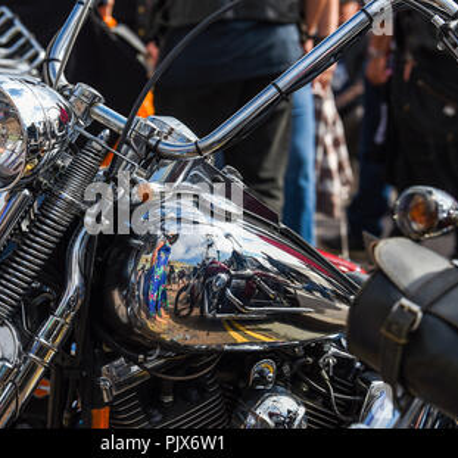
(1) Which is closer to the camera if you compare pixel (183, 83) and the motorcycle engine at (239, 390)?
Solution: The nearer one is the motorcycle engine at (239, 390).
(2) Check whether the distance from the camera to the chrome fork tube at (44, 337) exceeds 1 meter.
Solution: Yes.
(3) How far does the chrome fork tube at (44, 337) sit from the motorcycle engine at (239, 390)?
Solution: approx 0.44 meters
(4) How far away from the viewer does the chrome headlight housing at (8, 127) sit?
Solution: Around 2.25 meters.
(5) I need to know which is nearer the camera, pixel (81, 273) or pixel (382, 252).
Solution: Pixel (382, 252) is closest.
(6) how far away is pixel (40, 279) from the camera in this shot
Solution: I'd estimate 2.41 meters.
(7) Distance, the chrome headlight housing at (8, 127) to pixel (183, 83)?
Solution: My estimate is 1.37 meters.
